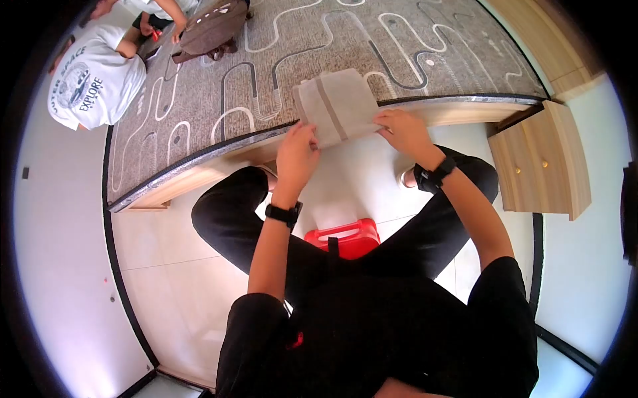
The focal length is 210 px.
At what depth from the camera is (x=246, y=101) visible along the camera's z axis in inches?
17.53

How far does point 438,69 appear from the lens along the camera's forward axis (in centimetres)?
39.9

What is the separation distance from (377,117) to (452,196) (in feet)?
0.680

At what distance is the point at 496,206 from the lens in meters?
0.752

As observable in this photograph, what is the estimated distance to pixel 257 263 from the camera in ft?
1.121

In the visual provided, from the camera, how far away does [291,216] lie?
0.359m

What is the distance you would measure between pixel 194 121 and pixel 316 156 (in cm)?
40.4

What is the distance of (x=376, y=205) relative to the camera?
84.0 cm

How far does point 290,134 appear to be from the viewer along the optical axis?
374 mm

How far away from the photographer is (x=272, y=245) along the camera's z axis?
33.8 cm

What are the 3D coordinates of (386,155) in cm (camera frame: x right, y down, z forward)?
(25.3, -24.2, 80.3)

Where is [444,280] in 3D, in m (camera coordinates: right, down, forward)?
(0.519, 0.293, 0.757)

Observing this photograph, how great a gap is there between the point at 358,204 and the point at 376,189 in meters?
0.101

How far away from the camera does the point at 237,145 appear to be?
45.8 centimetres

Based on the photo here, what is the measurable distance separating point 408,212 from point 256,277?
69.0 cm

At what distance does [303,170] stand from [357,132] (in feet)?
0.497

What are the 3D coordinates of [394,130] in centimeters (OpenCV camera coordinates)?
(12.4, -15.1, 33.4)
